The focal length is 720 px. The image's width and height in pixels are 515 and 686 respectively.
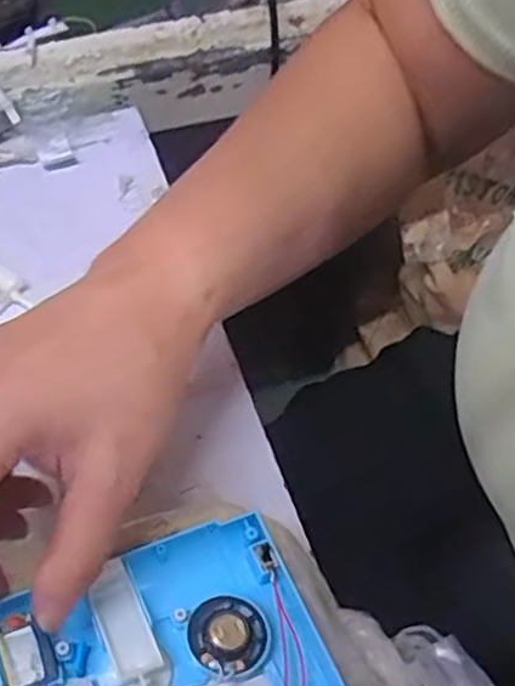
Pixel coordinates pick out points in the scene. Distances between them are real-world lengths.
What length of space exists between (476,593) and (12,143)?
381mm

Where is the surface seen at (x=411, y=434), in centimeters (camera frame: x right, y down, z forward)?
(8.9, 5.9, 45.5)

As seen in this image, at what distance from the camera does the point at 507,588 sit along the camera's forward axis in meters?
0.429

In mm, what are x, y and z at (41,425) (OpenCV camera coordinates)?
(-65, 25, 207)

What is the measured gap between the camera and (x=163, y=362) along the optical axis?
9.03 inches

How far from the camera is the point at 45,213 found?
0.414m

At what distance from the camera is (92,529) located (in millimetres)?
217

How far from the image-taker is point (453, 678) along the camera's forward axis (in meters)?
0.252

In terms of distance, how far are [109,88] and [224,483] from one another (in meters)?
0.272

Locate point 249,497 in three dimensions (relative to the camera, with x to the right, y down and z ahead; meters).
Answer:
(-0.005, 0.072, 0.327)

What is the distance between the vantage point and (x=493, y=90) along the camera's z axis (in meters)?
0.382

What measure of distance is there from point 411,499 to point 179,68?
0.995ft

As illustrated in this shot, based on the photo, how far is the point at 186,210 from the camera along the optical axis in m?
0.285

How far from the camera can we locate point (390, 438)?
1.496ft

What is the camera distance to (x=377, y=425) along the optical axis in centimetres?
46.0

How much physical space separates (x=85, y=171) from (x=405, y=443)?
250 mm
